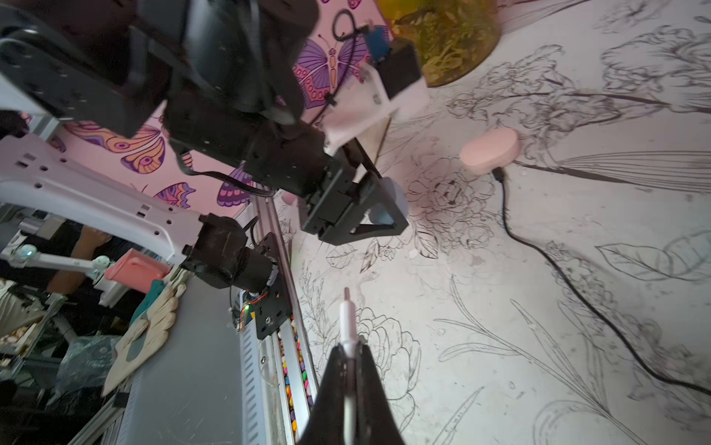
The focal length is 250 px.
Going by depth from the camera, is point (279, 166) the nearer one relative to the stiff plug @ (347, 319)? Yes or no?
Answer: No
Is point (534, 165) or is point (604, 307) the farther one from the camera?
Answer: Of point (534, 165) and point (604, 307), the more distant from the viewpoint is point (534, 165).
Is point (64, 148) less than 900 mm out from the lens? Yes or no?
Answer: Yes
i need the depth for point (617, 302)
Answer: From where the picture was taken, point (617, 302) is about 182 mm away.
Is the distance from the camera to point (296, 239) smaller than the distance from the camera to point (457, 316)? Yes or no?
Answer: No
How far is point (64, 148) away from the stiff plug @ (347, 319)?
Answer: In the real scene, point (64, 148) and the stiff plug @ (347, 319) are separated by 730 mm, point to point.
